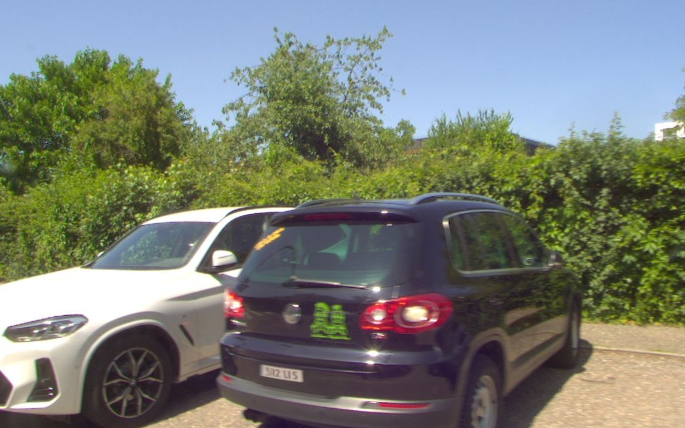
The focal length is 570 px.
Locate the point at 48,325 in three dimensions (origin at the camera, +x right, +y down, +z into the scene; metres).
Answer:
(-2.08, 0.76, 4.07)

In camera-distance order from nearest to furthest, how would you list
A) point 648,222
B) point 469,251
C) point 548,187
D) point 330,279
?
1. point 330,279
2. point 469,251
3. point 648,222
4. point 548,187

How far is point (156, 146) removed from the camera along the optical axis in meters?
18.6

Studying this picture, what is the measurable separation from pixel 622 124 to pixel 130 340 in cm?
659

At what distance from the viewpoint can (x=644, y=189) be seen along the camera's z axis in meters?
7.22

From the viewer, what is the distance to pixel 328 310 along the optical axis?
10.3 ft

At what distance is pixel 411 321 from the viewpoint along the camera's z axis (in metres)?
3.13

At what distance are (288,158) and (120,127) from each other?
6.23 meters

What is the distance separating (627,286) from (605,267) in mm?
348

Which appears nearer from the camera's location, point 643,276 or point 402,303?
point 402,303

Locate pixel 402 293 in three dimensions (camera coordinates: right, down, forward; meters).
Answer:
(0.32, 0.41, 3.03)

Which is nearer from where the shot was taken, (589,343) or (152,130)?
(589,343)

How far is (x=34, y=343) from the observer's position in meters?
3.96

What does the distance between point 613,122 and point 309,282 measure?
5.77 m

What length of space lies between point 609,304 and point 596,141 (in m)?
2.70

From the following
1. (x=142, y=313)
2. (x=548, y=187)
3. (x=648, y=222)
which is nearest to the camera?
(x=142, y=313)

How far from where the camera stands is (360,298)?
121 inches

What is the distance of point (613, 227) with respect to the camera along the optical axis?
743 cm

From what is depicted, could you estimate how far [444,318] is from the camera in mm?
3077

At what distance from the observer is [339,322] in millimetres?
3089

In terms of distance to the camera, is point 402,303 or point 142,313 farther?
point 142,313

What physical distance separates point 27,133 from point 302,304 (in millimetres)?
26902

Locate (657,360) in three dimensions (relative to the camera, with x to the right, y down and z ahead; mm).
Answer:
(3236, 1438, 5684)
